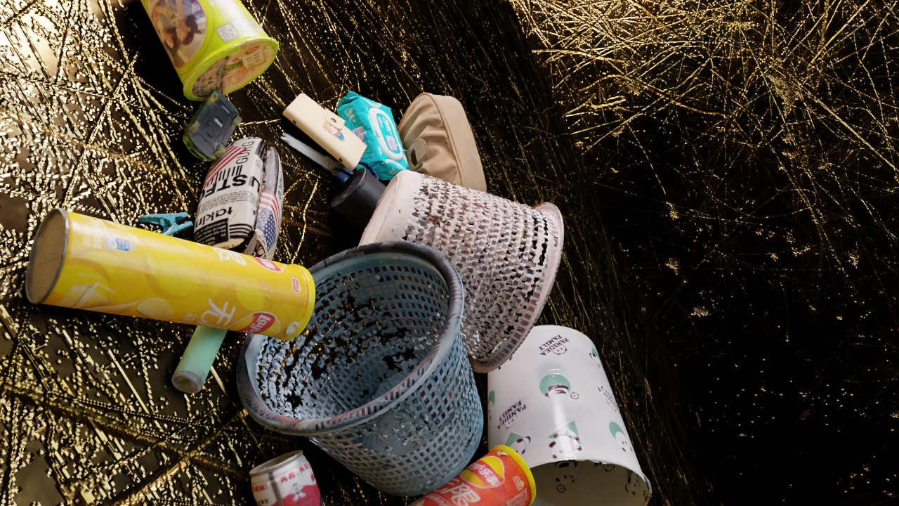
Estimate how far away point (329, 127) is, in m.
0.86
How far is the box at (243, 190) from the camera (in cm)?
65.6
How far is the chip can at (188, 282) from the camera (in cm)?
52.6
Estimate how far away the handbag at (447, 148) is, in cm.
103.4
